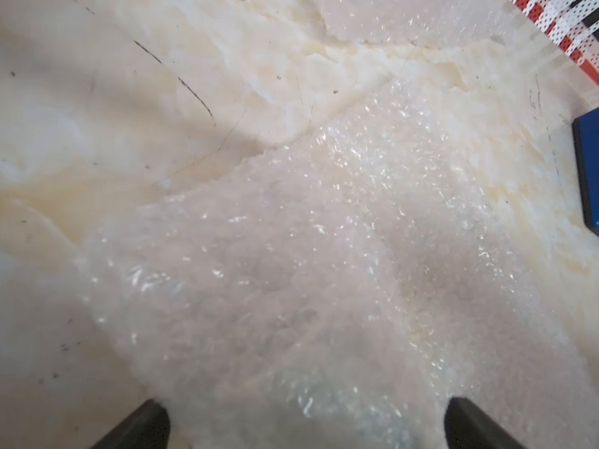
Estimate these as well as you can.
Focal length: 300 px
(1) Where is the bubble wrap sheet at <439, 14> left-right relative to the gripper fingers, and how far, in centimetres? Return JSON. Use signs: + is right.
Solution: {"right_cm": 12.7}
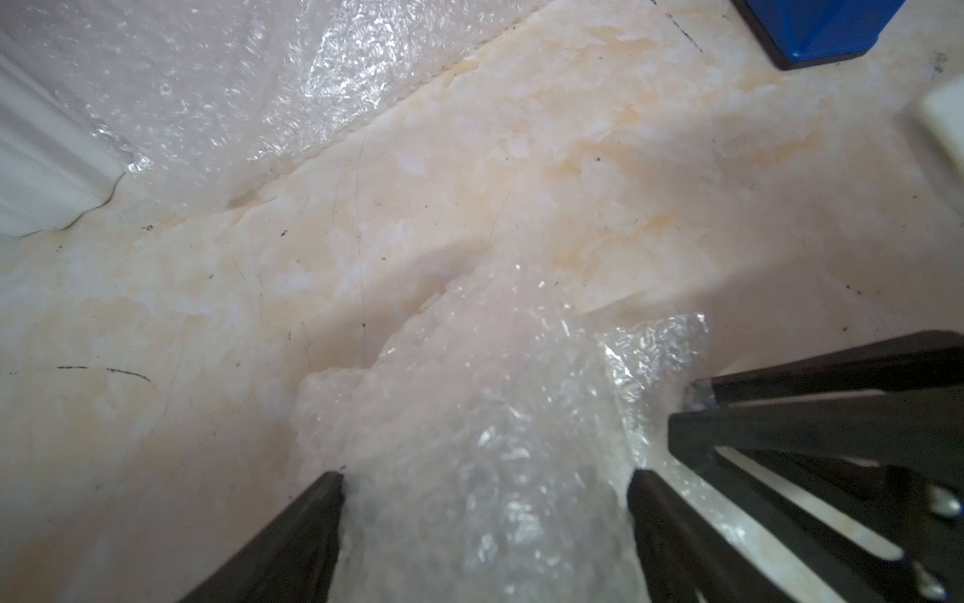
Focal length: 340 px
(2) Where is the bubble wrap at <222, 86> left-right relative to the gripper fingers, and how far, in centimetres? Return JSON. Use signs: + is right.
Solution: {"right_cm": -11.9}
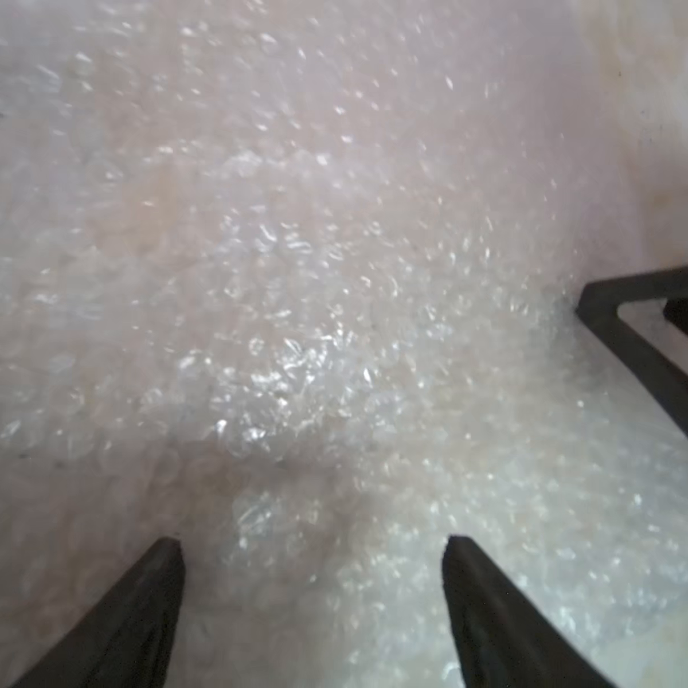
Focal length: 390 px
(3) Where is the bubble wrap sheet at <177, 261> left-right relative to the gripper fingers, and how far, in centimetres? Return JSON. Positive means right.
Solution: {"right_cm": -3.8}
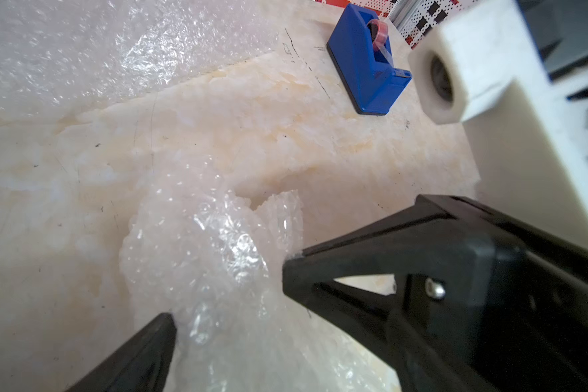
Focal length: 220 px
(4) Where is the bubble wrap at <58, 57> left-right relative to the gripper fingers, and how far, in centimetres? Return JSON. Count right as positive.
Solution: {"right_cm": -15.2}
